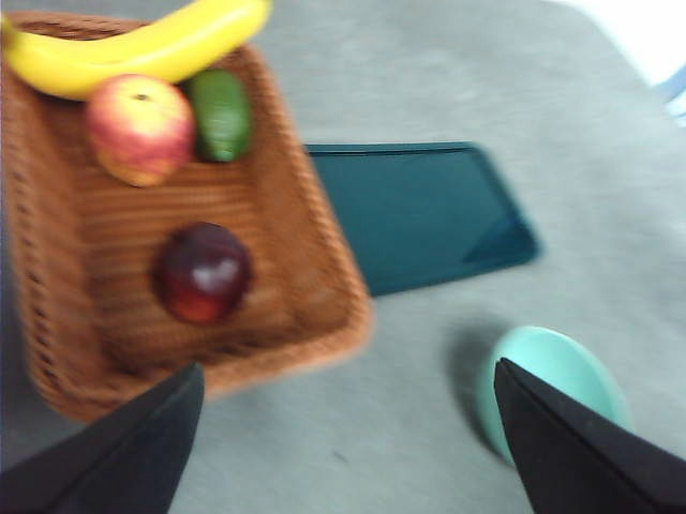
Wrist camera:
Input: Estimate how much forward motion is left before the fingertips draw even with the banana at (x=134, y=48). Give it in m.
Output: 0.277
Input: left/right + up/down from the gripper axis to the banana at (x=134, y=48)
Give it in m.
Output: left by 0.157, up by 0.089
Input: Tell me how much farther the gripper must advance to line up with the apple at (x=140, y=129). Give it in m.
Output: 0.222
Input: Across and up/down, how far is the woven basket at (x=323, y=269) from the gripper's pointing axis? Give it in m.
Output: left by 0.021, down by 0.060
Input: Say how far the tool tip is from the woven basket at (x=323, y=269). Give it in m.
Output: 0.230
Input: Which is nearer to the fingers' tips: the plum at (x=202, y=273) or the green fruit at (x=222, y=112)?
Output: plum
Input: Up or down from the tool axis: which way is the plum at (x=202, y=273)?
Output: down
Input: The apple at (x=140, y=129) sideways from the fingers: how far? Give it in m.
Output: left by 0.138
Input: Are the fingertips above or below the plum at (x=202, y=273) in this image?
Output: below
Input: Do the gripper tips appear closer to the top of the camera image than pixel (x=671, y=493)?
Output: yes
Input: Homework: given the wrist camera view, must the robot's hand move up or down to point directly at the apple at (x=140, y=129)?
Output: up
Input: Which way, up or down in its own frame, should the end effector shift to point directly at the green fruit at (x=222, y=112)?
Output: up
